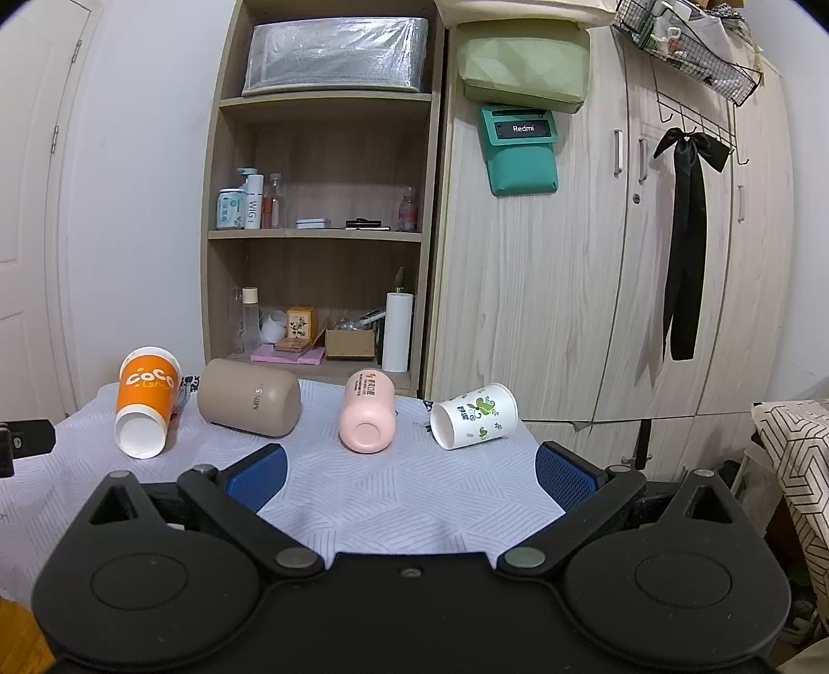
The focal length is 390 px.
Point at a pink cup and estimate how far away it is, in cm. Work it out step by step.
Position in the image: (368, 411)
Endpoints: (340, 411), (395, 411)
Size in the image = 395 − 340 = 55 px
True size ≈ 5.8 cm
Depth = focal length × true size / size in the image = 390 × 5.8 / 55 = 41.1 cm
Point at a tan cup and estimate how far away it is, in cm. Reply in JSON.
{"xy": [248, 397], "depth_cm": 38.4}
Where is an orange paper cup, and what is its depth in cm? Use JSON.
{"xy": [147, 399], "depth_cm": 33.9}
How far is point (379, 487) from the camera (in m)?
0.347
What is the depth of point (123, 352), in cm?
114.9
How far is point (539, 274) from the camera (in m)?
0.718
